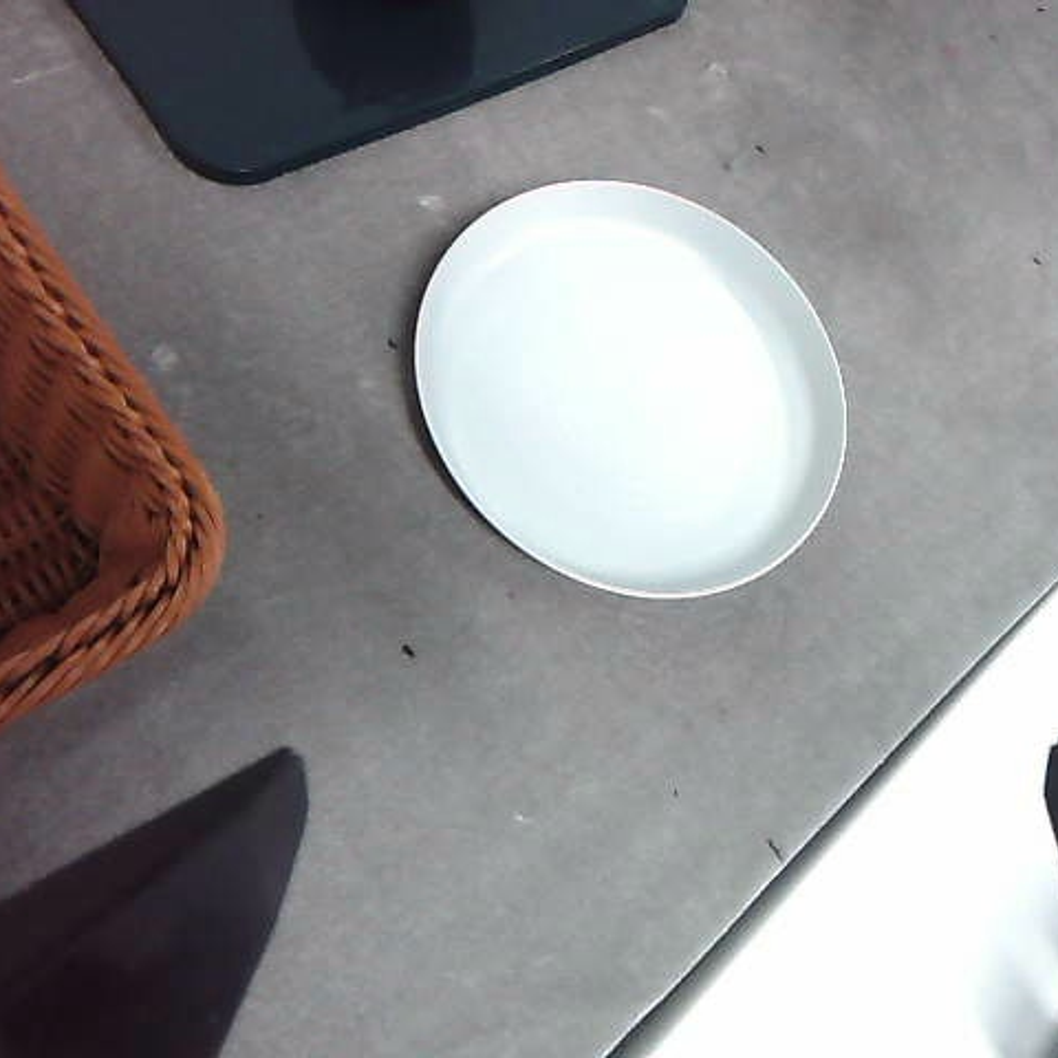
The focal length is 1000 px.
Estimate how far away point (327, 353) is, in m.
0.39
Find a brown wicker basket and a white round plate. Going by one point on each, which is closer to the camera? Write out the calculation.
Brown wicker basket: at (87, 505), depth ≈ 31.8 cm
White round plate: at (631, 391), depth ≈ 42.7 cm
Depths: 31.8 < 42.7
Closer: brown wicker basket
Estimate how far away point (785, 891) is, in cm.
38.6
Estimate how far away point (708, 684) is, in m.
0.40
